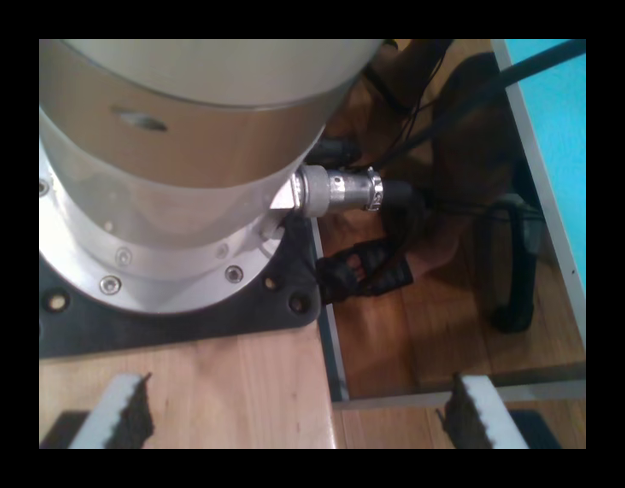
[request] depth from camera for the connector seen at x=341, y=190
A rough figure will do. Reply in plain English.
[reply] It's about 10 inches away.
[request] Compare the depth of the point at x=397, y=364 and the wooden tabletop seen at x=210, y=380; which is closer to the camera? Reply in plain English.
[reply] The wooden tabletop seen at x=210, y=380, I think.
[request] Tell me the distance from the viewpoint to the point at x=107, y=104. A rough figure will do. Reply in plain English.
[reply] Maybe 5 inches.
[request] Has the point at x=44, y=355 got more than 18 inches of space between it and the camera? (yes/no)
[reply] No.
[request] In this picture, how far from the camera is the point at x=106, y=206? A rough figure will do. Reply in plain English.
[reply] It's roughly 7 inches from the lens.
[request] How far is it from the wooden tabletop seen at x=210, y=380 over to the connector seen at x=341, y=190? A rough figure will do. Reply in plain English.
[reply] Around 4 inches, point to point.
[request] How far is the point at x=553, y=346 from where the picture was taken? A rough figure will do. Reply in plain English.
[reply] The camera is 50 inches from the point at x=553, y=346.
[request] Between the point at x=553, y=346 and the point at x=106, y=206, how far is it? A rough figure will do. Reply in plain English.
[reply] approx 51 inches
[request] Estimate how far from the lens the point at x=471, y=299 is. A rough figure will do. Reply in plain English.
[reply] About 50 inches from the camera.
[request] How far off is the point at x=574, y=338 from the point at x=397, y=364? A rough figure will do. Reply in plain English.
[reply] About 18 inches.
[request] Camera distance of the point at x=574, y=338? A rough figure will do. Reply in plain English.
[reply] It's 51 inches away.
